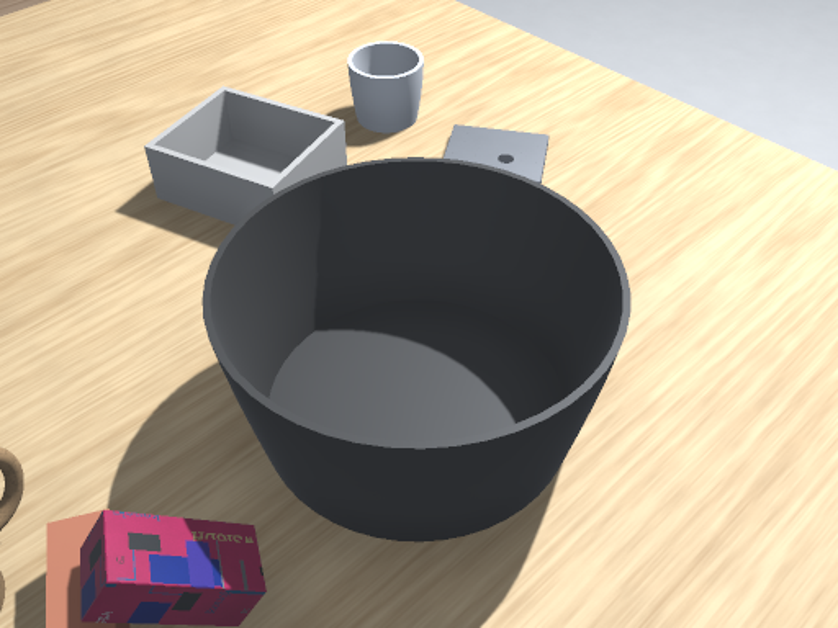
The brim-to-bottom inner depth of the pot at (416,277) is 109 mm.
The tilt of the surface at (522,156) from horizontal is 1°.
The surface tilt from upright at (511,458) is 9°.
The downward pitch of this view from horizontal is 44°.
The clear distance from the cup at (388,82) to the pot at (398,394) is 206 mm.
